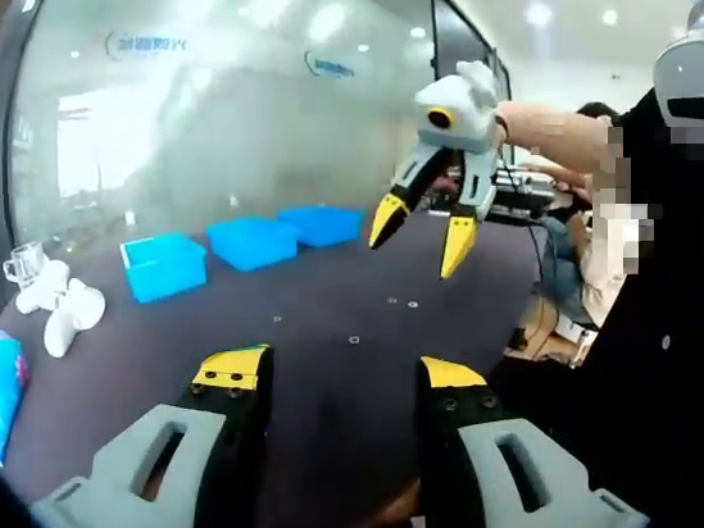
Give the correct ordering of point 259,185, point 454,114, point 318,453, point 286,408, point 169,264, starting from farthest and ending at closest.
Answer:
point 259,185 > point 169,264 > point 454,114 > point 286,408 > point 318,453

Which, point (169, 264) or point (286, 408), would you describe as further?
point (169, 264)

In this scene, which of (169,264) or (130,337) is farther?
(169,264)

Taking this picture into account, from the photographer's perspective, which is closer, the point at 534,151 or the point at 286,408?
the point at 286,408

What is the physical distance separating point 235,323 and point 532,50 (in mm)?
3728

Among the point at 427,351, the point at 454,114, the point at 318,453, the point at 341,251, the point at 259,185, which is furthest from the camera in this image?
the point at 259,185

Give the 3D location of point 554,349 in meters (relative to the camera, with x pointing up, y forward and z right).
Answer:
(-0.469, 1.059, 1.031)

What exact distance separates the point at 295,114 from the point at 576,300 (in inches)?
44.56

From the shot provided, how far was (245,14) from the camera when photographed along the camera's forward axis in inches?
19.72

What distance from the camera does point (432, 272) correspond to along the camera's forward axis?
1.279 feet

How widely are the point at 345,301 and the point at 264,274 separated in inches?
5.65

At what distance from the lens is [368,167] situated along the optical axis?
42.12 inches

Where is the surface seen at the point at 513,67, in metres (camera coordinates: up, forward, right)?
(2.461, 2.353, 2.141)

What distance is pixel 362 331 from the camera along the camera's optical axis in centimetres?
25.8

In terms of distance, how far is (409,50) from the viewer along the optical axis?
1.070m

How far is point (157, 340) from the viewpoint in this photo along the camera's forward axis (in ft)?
0.711

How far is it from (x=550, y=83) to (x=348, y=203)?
10.758ft

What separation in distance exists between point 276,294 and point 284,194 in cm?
56.5

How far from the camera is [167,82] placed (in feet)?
1.464

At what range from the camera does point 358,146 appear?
99.5 cm

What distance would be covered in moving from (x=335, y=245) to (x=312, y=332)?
0.946 ft

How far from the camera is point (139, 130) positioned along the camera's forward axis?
1.455ft

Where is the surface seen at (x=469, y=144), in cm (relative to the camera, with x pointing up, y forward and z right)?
(10.8, 21.7, 11.0)
